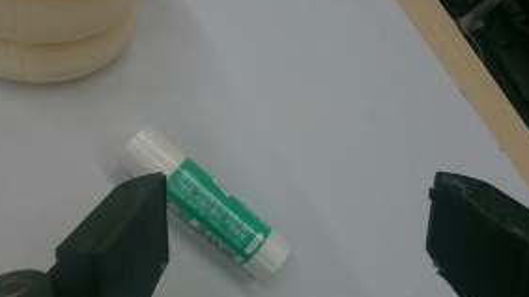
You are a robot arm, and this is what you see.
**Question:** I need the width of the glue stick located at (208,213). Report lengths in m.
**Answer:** 0.023 m

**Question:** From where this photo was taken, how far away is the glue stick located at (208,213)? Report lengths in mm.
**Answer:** 197 mm

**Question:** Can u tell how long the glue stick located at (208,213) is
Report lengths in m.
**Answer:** 0.095 m

